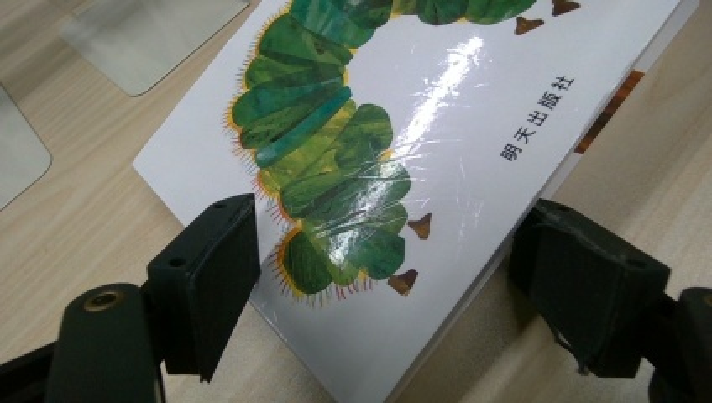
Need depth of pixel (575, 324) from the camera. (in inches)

Approx. 2.7 inches.

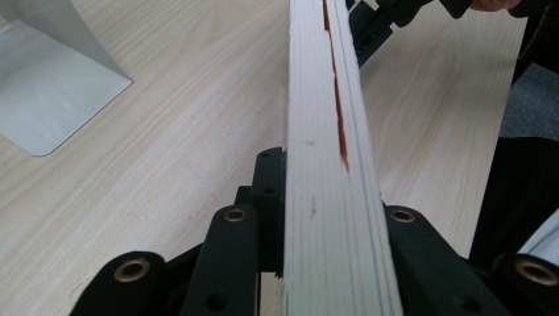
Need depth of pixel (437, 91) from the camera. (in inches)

Approx. 9.3 inches.

